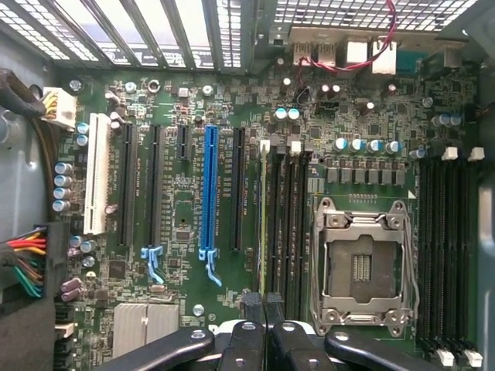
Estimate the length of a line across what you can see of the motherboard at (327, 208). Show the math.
Physical span ≈ 31.9 cm
Edges: (59, 220), (474, 202)
Apparent span = sqrt((474 - 59)^2 + (220 - 202)^2) = 415 px
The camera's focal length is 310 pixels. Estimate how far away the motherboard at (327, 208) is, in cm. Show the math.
Distance = focal length * physical span / apparent span = 310 * 31.9 / 415 = 23.8 cm
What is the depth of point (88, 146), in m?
0.215
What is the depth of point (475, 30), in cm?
18.8
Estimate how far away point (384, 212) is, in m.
0.232
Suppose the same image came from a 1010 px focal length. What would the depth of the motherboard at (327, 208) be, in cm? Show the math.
Distance = focal length * physical span / apparent span = 1010 * 31.9 / 415 = 77.6 cm
